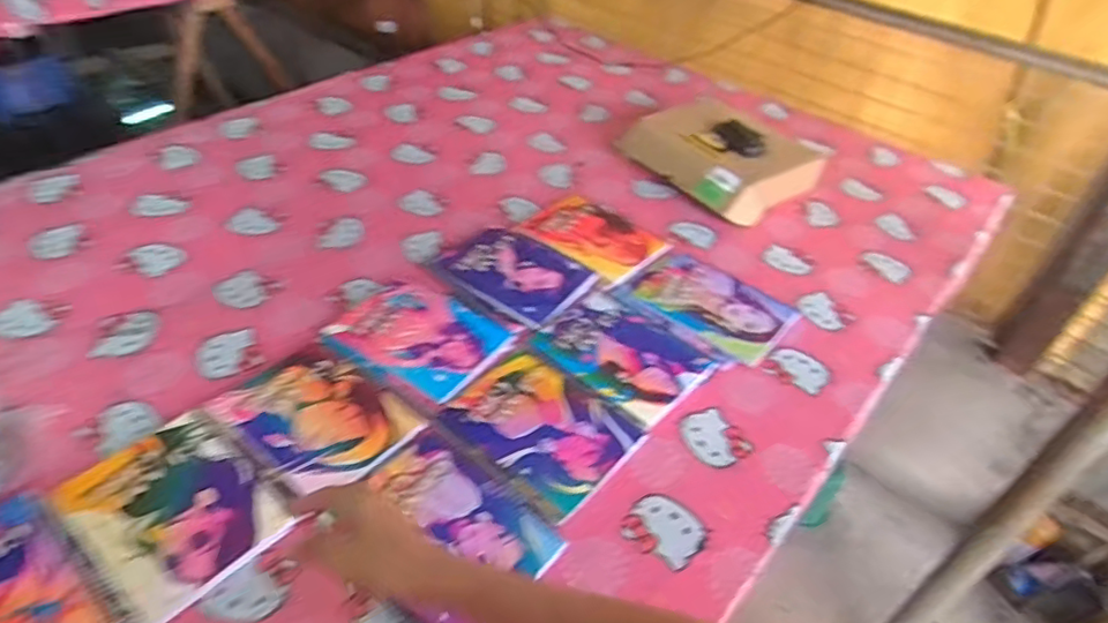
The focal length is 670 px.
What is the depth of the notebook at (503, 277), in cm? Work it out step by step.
Edge pixels: (429, 264), (598, 278)
Actual size ≈ 24.4 cm
Size in the image = √((598 - 429)² + (278 - 264)²) = 170 px
Depth = focal length · actual size / size in the image = 670 · 24.4 / 170 = 96.2 cm
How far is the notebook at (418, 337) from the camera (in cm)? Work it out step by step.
Edge pixels: (320, 331), (515, 339)
Actual size ≈ 25.1 cm
Size in the image = √((515 - 320)² + (339 - 331)²) = 195 px
Depth = focal length · actual size / size in the image = 670 · 25.1 / 195 = 86.2 cm
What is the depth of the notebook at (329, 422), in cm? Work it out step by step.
Edge pixels: (263, 372), (366, 477)
Actual size ≈ 16.6 cm
Size in the image = √((366 - 263)² + (477 - 372)²) = 147 px
Depth = focal length · actual size / size in the image = 670 · 16.6 / 147 = 75.7 cm
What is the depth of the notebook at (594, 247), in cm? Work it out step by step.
Edge pixels: (517, 227), (671, 247)
Actual size ≈ 24.6 cm
Size in the image = √((671 - 517)² + (247 - 227)²) = 155 px
Depth = focal length · actual size / size in the image = 670 · 24.6 / 155 = 106.3 cm
